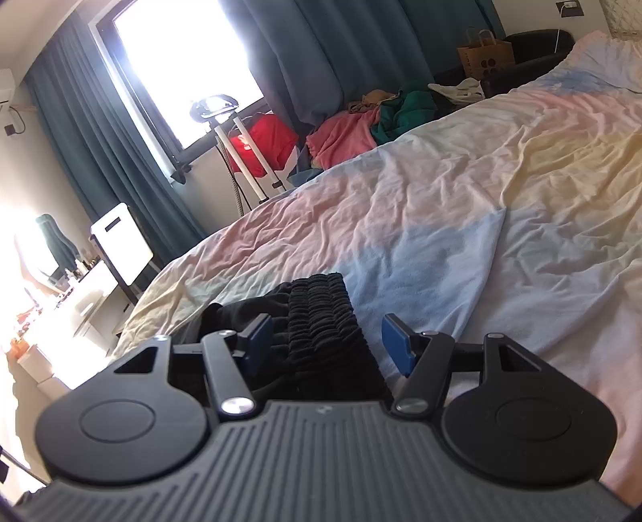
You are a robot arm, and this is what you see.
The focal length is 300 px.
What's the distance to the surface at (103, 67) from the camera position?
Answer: 125.9 cm
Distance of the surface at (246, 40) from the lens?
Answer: 130.0 cm
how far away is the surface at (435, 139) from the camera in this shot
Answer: 59.4 cm
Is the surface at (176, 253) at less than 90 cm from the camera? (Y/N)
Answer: N
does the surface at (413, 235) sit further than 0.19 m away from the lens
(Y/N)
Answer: Y
